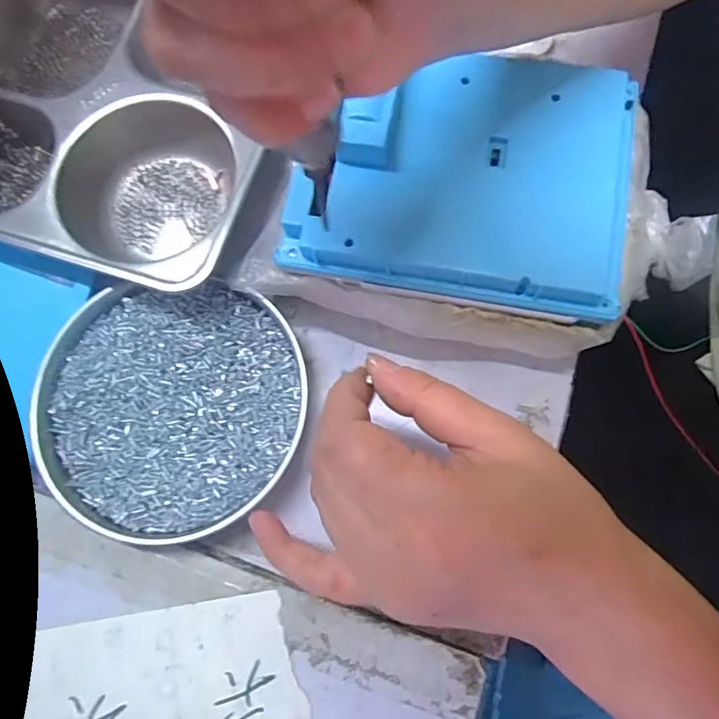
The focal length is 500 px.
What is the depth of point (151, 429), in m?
0.251
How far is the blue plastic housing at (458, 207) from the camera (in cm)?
24.1
